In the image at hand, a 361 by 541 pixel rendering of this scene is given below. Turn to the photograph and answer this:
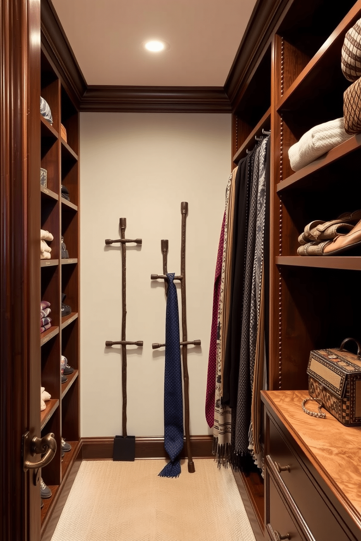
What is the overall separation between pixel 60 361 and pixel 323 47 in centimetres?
181

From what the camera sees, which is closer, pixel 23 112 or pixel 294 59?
pixel 23 112

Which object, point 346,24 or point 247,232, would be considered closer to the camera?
point 346,24

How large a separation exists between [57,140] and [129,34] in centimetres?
63

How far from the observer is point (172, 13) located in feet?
5.54

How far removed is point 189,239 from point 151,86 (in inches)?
39.6

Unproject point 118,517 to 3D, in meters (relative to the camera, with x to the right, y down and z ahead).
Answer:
(-0.32, 1.27, 1.97)

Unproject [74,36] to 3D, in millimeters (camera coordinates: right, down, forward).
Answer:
(-515, -1139, 1859)

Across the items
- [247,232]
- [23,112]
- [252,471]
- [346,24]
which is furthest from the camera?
[252,471]

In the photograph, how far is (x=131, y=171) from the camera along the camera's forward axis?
2559mm

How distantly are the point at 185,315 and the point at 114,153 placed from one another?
3.88ft

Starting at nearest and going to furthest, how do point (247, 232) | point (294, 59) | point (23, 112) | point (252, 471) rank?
point (23, 112), point (294, 59), point (247, 232), point (252, 471)

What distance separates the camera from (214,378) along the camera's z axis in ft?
7.79

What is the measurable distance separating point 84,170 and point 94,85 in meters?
0.53

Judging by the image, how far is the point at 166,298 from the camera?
2549mm

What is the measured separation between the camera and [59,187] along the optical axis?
2.02m

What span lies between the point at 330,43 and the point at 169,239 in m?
1.64

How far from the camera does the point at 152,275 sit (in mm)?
2527

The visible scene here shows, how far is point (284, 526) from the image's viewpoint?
4.05 ft

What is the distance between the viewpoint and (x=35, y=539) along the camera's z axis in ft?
2.73

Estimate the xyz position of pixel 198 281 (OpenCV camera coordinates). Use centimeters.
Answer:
(12, 8, 258)

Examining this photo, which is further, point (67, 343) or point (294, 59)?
point (67, 343)

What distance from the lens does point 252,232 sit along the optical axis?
179cm
